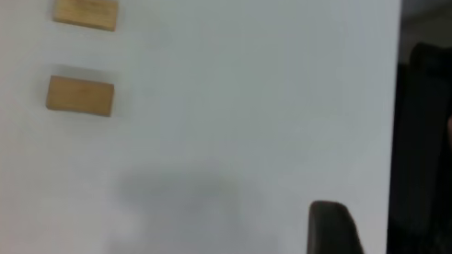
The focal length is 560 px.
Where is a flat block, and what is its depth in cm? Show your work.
Pixel: (85, 9)
Opposite edges: (54, 4), (117, 15)
Apparent size = sqrt((117 - 54)**2 + (15 - 4)**2) = 64 px
Actual size ~ 6.4 cm
Distance from the camera = focal length * actual size / apparent size = 560 * 6.4 / 64 = 56.0 cm
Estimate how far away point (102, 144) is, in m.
0.57
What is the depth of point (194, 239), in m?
0.57
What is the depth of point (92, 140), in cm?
56.7
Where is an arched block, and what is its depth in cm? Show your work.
Pixel: (81, 95)
Opposite edges: (48, 92), (113, 100)
Apparent size = sqrt((113 - 48)**2 + (100 - 92)**2) = 65 px
Actual size ~ 6.2 cm
Distance from the camera = focal length * actual size / apparent size = 560 * 6.2 / 65 = 53.4 cm
